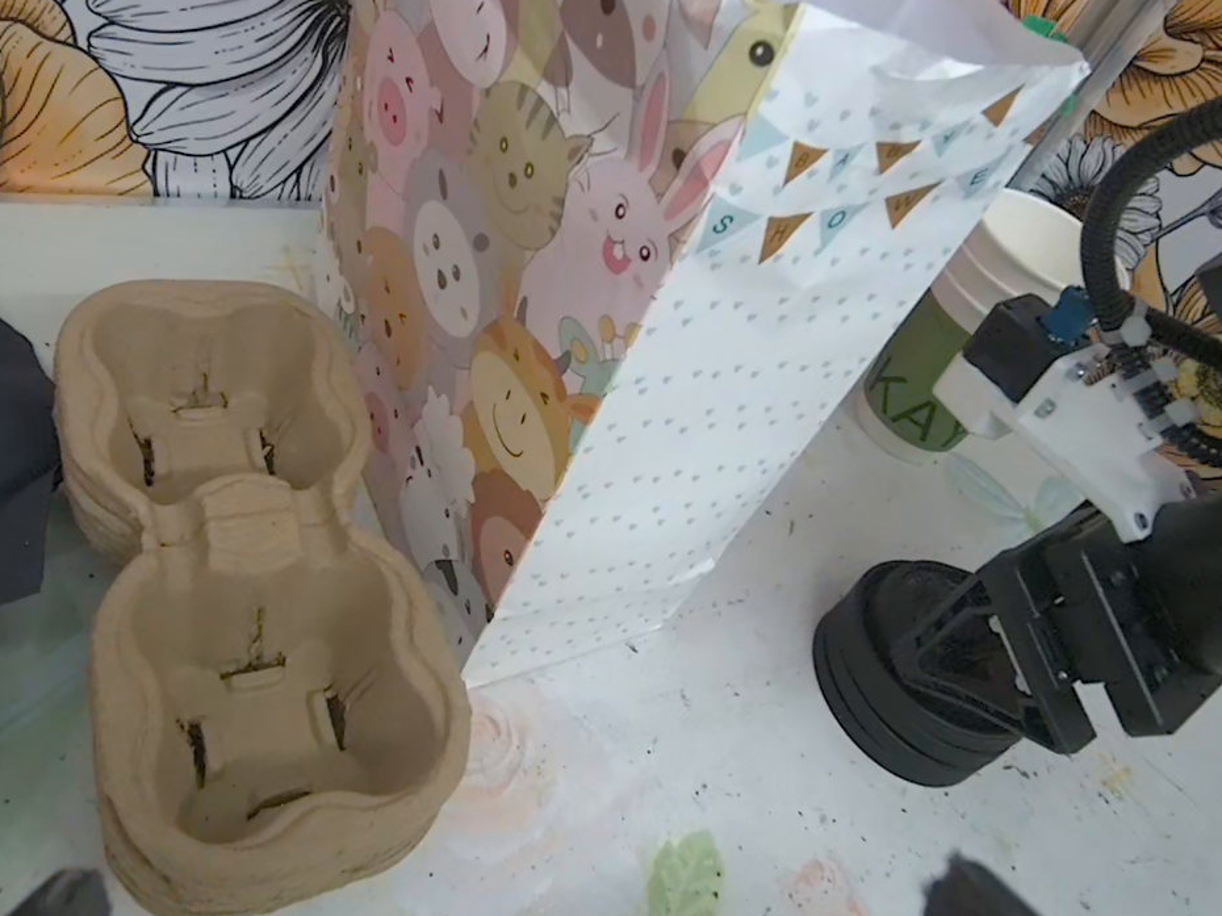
Quick one: the tan pulp cup carrier narrower than 0.2 m?
A: Yes
B: No
Answer:
A: Yes
Horizontal centring check: should the tan pulp cup carrier move left or right, with the camera held still?
A: left
B: right
Answer:
B: right
